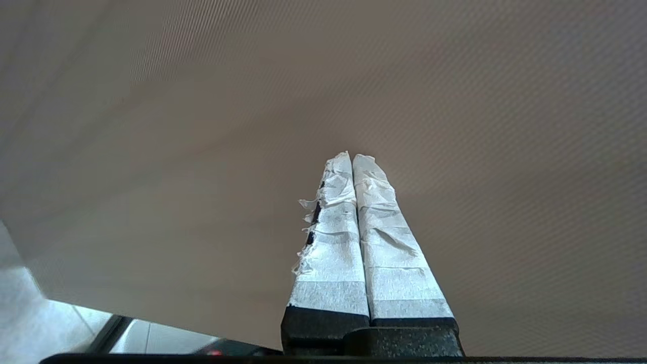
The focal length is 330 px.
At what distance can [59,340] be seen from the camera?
59.1 cm

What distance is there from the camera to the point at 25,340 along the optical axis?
1.830 ft

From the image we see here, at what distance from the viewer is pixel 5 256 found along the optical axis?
0.568 m

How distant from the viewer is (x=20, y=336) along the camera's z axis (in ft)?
1.820

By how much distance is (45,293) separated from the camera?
0.589 metres

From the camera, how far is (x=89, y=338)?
629mm
